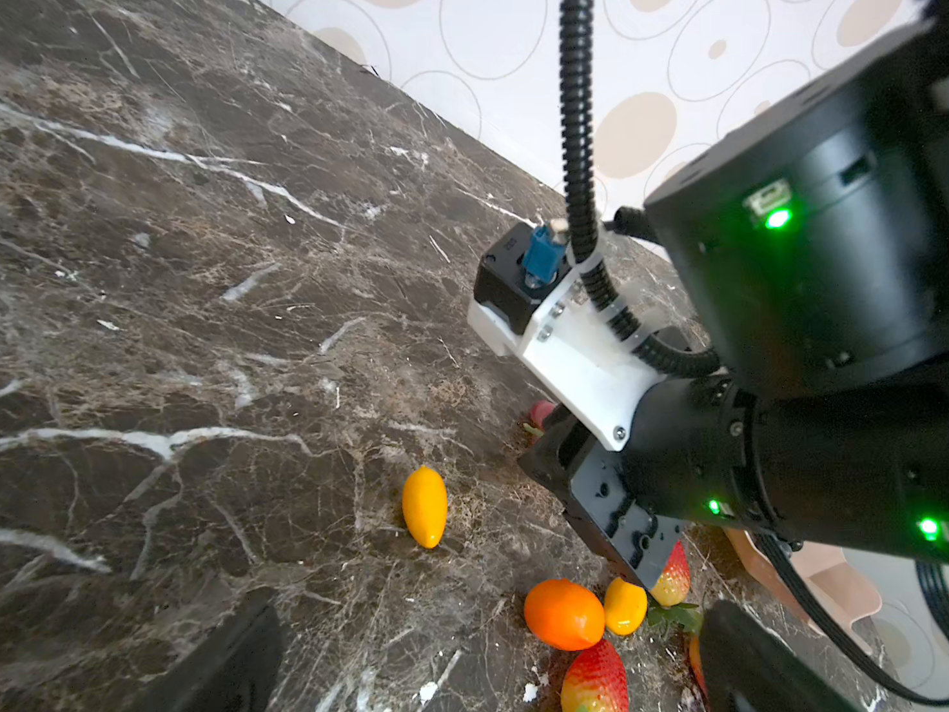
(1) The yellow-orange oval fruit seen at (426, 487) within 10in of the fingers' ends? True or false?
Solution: True.
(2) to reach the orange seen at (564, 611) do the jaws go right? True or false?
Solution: True.
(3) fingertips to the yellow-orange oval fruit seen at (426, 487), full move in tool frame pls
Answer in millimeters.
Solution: 30 to the left; 62 down; 119 forward
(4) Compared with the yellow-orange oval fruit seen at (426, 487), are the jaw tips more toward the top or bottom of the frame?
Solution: Bottom.
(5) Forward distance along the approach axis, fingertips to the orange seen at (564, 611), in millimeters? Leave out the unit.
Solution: 93
